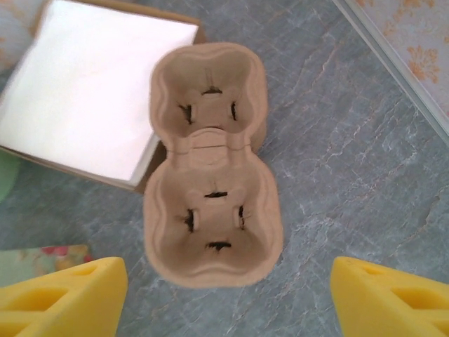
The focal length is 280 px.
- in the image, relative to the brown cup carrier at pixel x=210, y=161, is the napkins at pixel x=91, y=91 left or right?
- left
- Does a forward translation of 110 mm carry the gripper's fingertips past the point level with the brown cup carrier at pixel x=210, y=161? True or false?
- false
